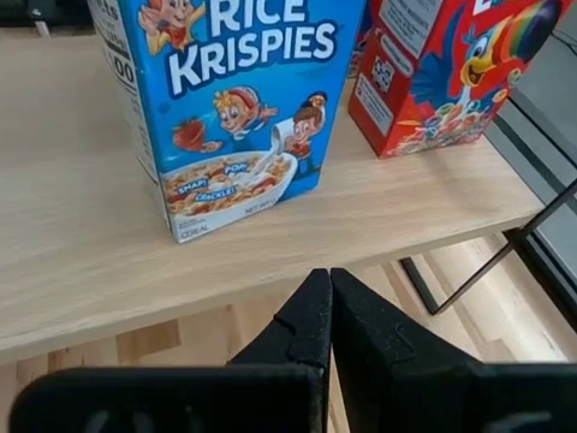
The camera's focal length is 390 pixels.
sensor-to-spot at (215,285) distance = 159mm
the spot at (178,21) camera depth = 98mm
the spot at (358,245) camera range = 179mm
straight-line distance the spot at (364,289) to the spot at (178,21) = 80mm
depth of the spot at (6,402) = 252mm
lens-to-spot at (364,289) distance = 90mm
